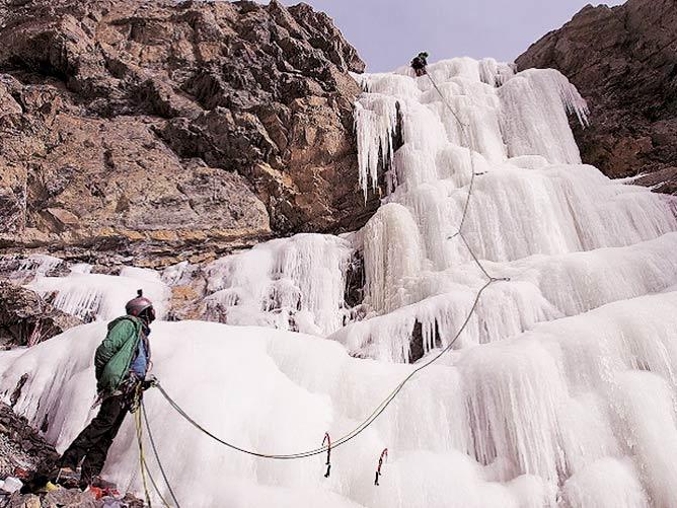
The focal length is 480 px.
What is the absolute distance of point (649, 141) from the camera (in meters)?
13.1

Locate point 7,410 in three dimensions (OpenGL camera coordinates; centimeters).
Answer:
(-341, -161, -498)

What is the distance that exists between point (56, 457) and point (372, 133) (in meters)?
11.0

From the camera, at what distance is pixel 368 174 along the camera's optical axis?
1304cm

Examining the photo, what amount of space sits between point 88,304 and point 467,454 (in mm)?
7800

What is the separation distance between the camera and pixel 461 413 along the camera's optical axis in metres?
4.52

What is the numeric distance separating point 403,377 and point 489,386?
0.88 m

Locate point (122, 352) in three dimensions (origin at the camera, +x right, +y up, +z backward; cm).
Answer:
(-174, -79, -388)

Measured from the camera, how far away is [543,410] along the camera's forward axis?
4.24m

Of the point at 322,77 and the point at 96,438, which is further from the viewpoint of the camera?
the point at 322,77

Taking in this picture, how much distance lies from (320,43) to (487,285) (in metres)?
12.5

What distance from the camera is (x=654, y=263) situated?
7004mm

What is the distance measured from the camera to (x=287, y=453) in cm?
414

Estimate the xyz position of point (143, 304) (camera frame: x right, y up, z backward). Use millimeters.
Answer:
(-1714, -445, -4246)

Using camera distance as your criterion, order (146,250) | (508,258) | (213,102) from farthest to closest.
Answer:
(213,102), (146,250), (508,258)

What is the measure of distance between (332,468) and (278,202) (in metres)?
9.56

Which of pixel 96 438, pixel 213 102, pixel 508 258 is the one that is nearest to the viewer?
pixel 96 438

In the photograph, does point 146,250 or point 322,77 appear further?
point 322,77

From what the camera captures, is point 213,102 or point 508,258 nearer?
point 508,258

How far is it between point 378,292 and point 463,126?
6939 millimetres

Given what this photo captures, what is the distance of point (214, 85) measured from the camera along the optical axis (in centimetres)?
1348

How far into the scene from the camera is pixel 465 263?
933cm

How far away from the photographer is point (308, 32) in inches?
659
